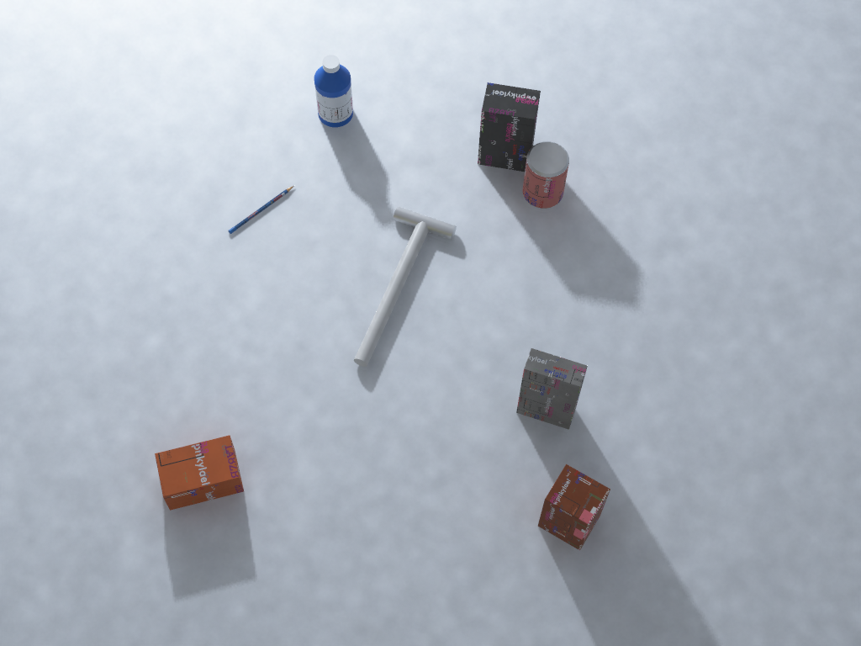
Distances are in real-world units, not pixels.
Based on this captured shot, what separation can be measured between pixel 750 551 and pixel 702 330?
0.392 metres

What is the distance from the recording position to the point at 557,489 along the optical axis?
1.975m

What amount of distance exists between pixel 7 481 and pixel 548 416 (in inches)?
34.71

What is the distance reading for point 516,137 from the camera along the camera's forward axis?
2.296m

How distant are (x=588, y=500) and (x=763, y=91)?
37.48 inches

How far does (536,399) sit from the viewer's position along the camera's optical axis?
2096 mm

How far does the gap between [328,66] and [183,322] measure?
0.516 meters

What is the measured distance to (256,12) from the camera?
2549mm

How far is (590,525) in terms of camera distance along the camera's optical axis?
6.491 ft

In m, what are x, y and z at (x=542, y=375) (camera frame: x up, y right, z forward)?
(-0.081, 0.173, 2.015)

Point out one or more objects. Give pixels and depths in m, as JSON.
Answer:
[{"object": "can", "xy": [545, 174], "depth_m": 2.255}]

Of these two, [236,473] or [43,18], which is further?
[43,18]

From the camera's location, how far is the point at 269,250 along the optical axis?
2307mm

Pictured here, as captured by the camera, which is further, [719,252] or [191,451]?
[719,252]

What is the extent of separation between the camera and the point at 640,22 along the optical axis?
2547mm

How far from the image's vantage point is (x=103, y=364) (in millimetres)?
2204

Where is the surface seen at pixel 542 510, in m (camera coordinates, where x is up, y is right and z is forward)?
(-0.289, 0.173, 2.014)
